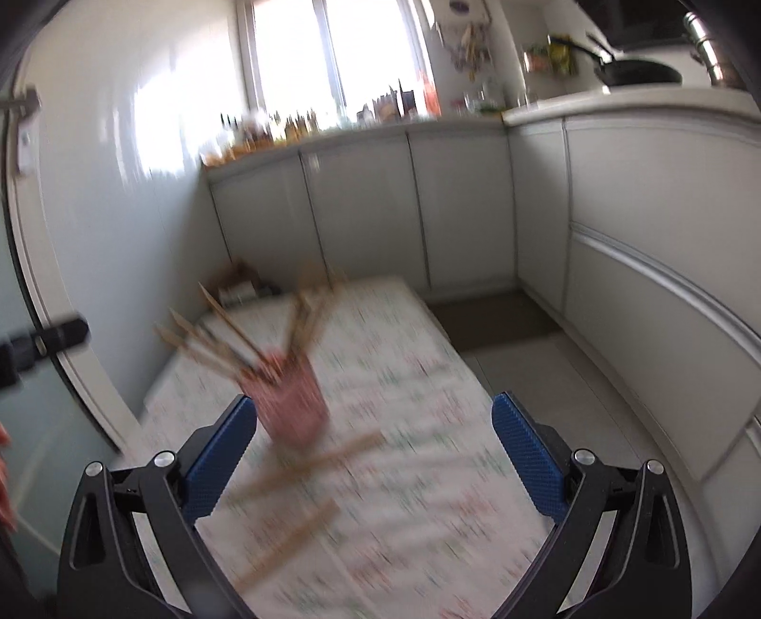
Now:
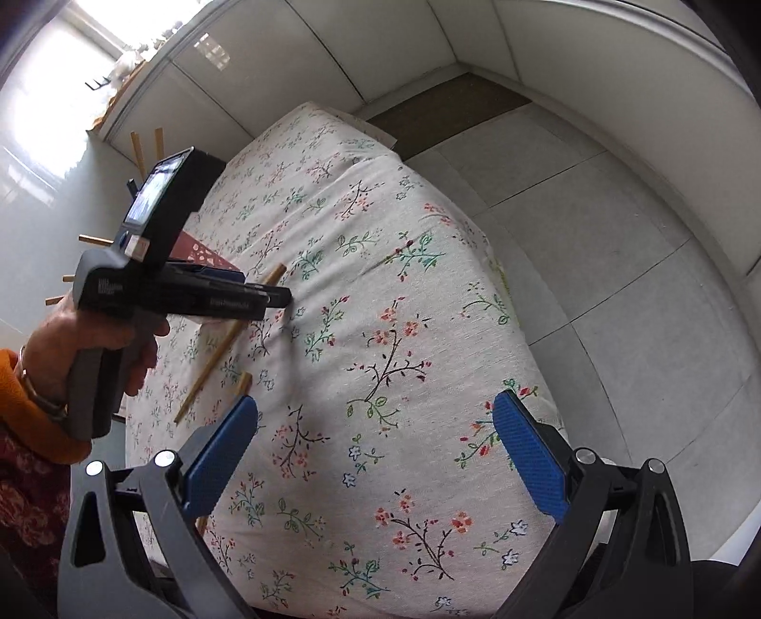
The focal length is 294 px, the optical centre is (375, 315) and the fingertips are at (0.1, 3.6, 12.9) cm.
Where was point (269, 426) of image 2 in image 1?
[352, 547]
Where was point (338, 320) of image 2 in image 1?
[431, 491]
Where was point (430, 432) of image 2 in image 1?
[489, 565]
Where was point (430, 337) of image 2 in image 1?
[497, 516]
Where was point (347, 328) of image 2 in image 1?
[438, 498]
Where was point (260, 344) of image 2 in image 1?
[352, 487]
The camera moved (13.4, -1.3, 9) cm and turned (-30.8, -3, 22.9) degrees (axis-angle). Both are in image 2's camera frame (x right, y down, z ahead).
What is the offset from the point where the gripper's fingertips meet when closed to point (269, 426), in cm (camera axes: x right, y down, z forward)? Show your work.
Match in image 1: (352, 547)
Lens distortion: too large to triangulate
Depth by eye ≈ 20.5 cm
Right of the camera ≈ -8.2 cm
Down from the camera ≈ 8.6 cm
From the fingertips = (right, down, depth) − fingertips = (-8.2, 8.6, 20.5) − (0.1, 3.6, 12.9) = (-8.3, 5.0, 7.6) cm
Would closing now pinch that exact spot? no
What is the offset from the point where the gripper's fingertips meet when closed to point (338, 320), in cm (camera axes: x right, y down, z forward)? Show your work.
Match in image 1: (431, 491)
Lens distortion: too large to triangulate
Depth by eye ≈ 21.1 cm
Right of the camera = (x − centre x) × depth ÷ focal length = (338 − 375) × 21.1 ÷ 294 = -2.7 cm
Down from the camera = (y − centre y) × depth ÷ focal length = (320 − 315) × 21.1 ÷ 294 = 0.4 cm
From the fingertips = (right, down, depth) − fingertips = (-2.7, 0.4, 21.1) − (0.1, 3.6, 12.9) = (-2.8, -3.2, 8.2) cm
Would closing now pinch that exact spot? no
